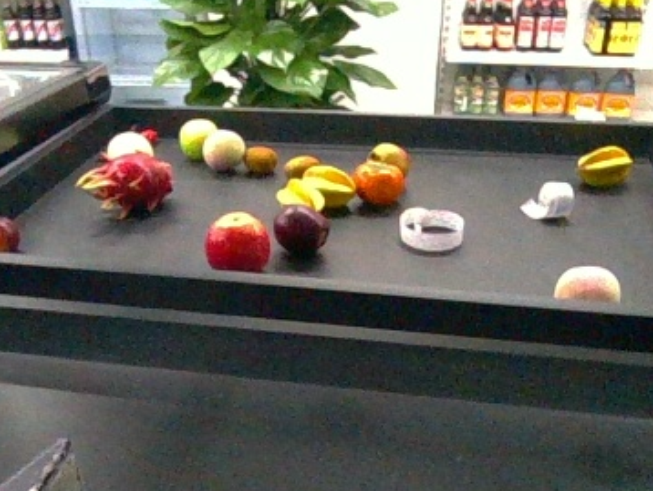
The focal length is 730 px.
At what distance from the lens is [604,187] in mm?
1389

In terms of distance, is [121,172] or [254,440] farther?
[121,172]

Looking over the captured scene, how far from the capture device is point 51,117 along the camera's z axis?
153.7 centimetres

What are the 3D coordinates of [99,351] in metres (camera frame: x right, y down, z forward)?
(-0.278, 0.130, 0.874)

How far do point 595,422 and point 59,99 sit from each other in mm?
1270

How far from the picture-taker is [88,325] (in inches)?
34.04

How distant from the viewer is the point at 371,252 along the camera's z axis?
1.153 meters

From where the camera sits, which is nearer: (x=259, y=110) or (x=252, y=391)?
(x=252, y=391)

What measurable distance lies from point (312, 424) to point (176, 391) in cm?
17.0

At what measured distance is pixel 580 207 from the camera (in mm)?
1311

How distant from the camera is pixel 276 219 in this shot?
1.151 meters

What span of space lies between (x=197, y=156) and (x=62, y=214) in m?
0.334

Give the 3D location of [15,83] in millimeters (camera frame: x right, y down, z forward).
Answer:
(-692, -360, 1614)

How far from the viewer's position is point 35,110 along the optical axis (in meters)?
1.473

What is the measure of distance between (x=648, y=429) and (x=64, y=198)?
3.448ft

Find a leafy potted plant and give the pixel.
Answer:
(269,6)

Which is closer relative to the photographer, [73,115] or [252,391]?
[252,391]

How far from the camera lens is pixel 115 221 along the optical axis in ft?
4.111
